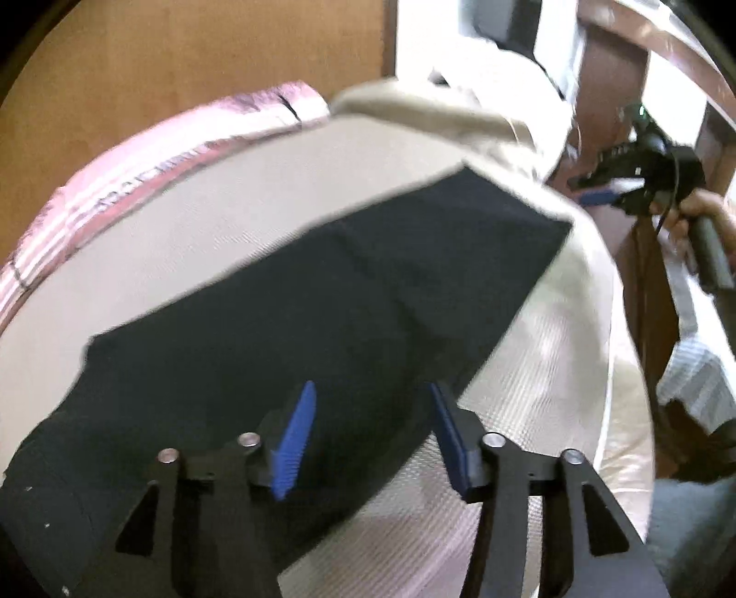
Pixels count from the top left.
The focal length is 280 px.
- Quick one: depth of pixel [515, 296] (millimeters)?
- 237 mm
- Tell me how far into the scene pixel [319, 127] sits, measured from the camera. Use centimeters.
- 49.6 cm
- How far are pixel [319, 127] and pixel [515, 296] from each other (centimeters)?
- 51.0 cm
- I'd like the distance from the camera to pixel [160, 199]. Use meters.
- 0.319 m
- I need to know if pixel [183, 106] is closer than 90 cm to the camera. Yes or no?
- yes
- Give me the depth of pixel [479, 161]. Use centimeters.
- 43.4 cm
